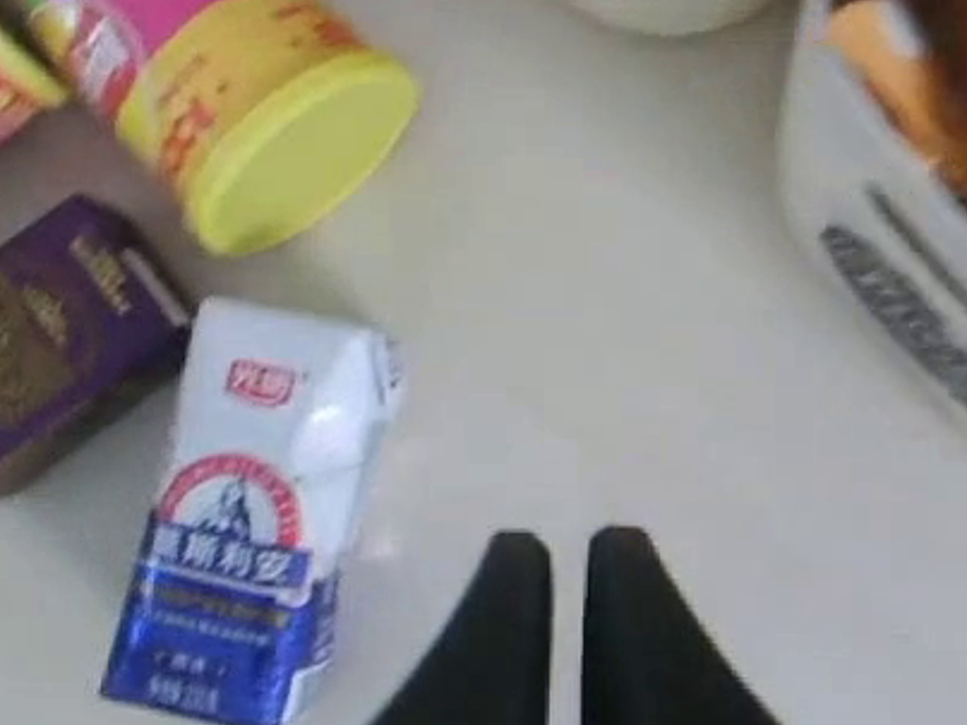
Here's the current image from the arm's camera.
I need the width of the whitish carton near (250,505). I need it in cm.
4.8 centimetres
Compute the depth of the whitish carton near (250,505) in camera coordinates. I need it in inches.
11.1 inches
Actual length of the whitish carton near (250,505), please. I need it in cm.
9.7 centimetres
